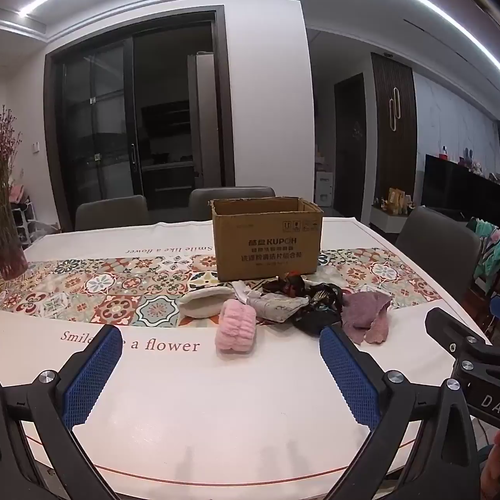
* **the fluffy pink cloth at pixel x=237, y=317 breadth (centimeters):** 6
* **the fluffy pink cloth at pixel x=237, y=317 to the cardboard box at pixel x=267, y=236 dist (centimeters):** 20
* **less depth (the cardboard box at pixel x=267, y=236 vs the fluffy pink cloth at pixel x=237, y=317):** fluffy pink cloth
